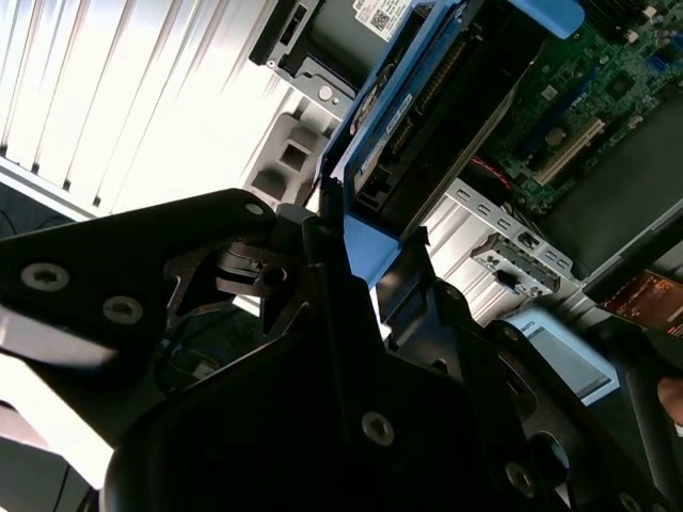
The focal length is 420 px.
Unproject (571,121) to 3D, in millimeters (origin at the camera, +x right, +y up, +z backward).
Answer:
(247, 142, -447)

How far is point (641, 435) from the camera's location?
54.8 cm

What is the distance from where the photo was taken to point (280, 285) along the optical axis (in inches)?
4.36

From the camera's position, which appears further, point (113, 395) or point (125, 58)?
point (125, 58)

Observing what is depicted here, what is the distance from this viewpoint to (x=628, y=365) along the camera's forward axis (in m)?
0.573

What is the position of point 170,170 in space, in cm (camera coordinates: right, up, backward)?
(-20.7, 10.2, -51.2)

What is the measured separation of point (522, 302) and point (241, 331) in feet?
4.337

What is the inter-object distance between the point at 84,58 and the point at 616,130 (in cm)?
57.6

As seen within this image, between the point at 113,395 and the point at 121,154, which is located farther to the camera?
the point at 121,154

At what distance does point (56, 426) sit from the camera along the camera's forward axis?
6.4 centimetres

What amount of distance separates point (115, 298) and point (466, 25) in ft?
0.379

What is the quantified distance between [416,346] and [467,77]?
0.080 metres

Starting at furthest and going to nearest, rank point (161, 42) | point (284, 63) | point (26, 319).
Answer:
point (161, 42)
point (284, 63)
point (26, 319)

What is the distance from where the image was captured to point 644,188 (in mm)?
379

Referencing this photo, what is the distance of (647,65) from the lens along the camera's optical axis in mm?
417

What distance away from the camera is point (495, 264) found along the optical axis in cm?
40.7

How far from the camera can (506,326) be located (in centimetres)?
12.3

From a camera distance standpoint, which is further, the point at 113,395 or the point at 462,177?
the point at 462,177

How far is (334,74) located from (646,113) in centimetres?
35.9

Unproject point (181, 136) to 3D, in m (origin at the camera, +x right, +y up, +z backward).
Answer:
(-0.184, 0.137, -0.489)

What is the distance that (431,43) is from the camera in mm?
132

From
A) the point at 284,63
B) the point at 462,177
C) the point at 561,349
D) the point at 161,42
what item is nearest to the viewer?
the point at 284,63

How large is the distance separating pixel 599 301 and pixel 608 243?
0.052m
